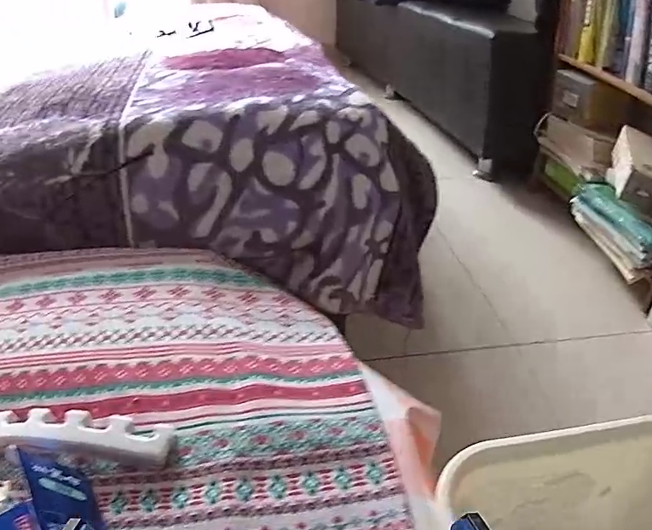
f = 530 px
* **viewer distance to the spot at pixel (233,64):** 70.6 cm
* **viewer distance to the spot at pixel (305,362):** 35.8 cm
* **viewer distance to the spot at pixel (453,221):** 109.4 cm
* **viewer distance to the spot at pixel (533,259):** 99.1 cm
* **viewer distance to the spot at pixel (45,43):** 123.9 cm
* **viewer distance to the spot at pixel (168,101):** 56.8 cm
